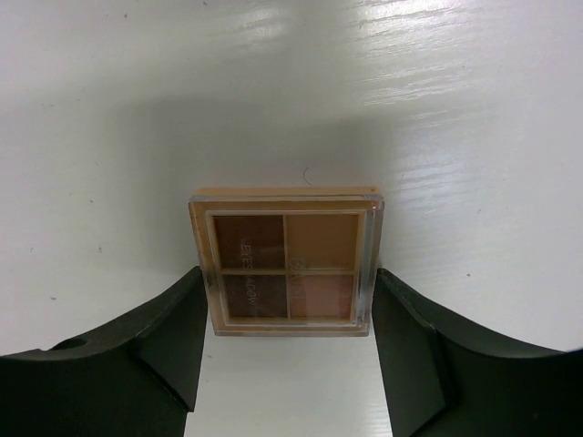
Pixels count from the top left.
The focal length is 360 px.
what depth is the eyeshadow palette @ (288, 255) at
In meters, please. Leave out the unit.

0.137

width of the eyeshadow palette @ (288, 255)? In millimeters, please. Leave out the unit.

69

